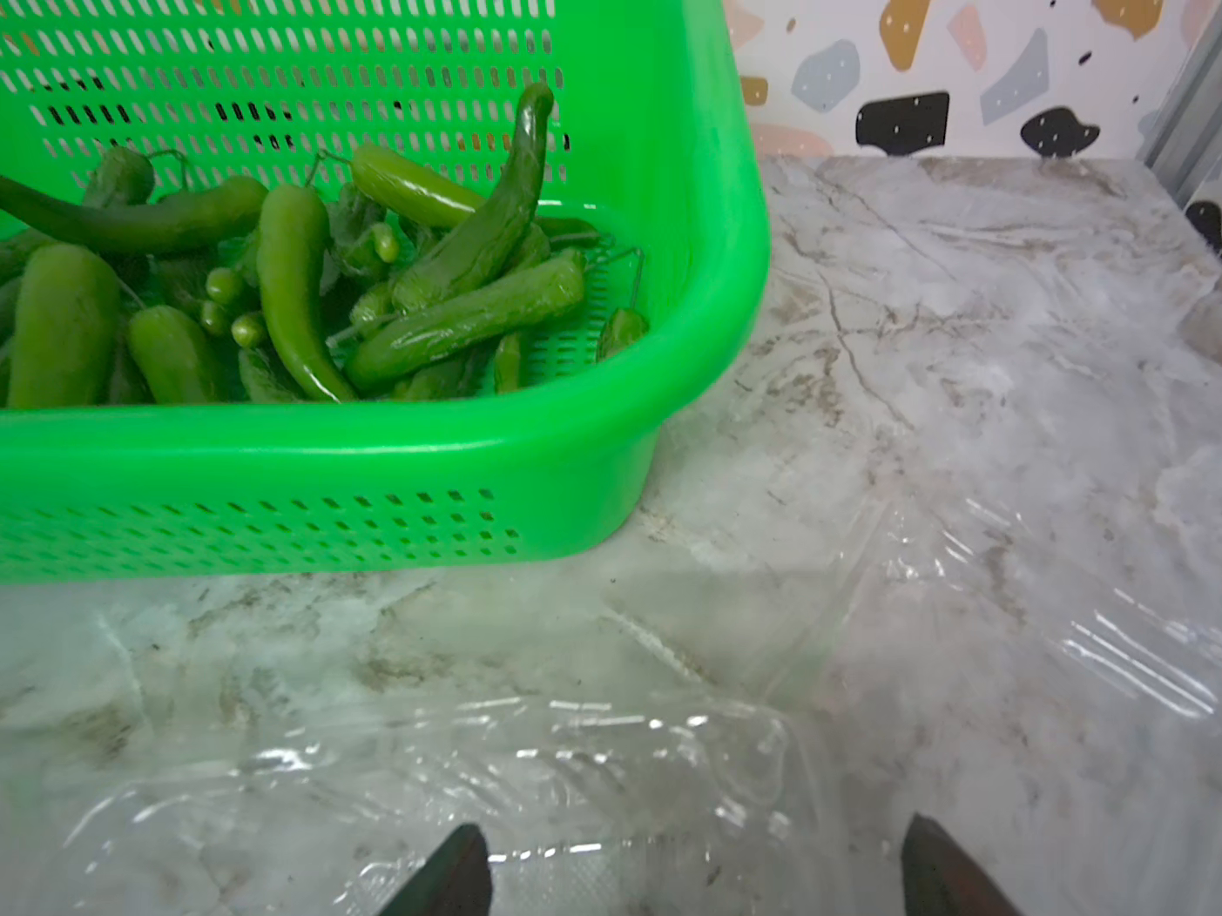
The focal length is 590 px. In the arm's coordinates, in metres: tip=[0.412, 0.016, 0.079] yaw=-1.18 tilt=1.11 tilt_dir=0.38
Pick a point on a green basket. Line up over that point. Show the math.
Green basket: at (381, 453)
Where the gripper would land: (694, 900)
Error right in the image ≈ -0.057 m
Error up in the image ≈ 0.053 m
Image right, in the arm's axes = (cos(yaw), sin(yaw)) = (cos(-1.18), sin(-1.18)) = (0.381, -0.925)
Image up, in the arm's axes = (-sin(yaw), cos(yaw)) = (0.925, 0.381)
Move = error right × image right + error up × image up = -0.057 × (0.381, -0.925) + 0.053 × (0.925, 0.381) = (0.027, 0.073) m
New position = tip + move = (0.412, 0.016) + (0.027, 0.073) = (0.439, 0.089) m
Distance to move = √(0.027² + 0.073²) = 0.078 m
Lined up before moving (within 0.02 m)? 0.078 ≥ 0.02, so no
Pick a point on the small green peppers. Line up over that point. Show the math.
Small green peppers: at (281, 288)
Where the gripper would land: (694, 900)
Error right in the image ≈ -0.149 m
Error up in the image ≈ 0.166 m
Image right, in the arm's axes = (cos(yaw), sin(yaw)) = (cos(-1.18), sin(-1.18)) = (0.381, -0.925)
Image up, in the arm's axes = (-sin(yaw), cos(yaw)) = (0.925, 0.381)
Move = error right × image right + error up × image up = -0.149 × (0.381, -0.925) + 0.166 × (0.925, 0.381) = (0.097, 0.201) m
New position = tip + move = (0.412, 0.016) + (0.097, 0.201) = (0.509, 0.217) m
Distance to move = √(0.097² + 0.201²) = 0.223 m
Lined up before moving (within 0.02 m)? 0.223 ≥ 0.02, so no
